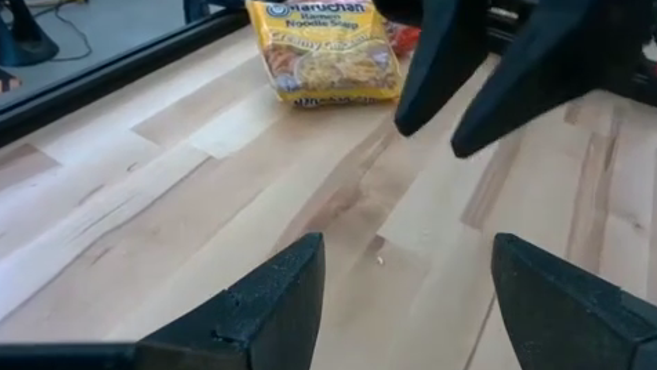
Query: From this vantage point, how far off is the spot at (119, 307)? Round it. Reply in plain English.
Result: That's 10 inches.
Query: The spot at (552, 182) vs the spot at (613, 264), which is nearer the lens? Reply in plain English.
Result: The spot at (613, 264) sits closer.
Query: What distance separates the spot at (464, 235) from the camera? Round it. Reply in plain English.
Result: It's 12 inches away.
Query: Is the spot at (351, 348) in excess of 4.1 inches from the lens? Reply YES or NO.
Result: YES.
